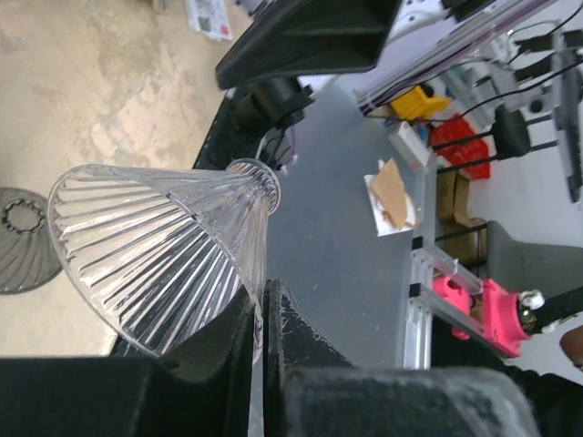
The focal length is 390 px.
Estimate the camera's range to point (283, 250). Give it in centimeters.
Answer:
The depth is 61.3 centimeters.
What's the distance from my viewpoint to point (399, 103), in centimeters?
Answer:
I'd say 91.1 centimeters.
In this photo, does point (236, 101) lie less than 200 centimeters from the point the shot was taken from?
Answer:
Yes
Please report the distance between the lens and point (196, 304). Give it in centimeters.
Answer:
Depth: 17.4 centimeters.
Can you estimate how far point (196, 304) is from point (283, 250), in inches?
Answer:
Roughly 17.4 inches.
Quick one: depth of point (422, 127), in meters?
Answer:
Somewhere near 1.026 meters.
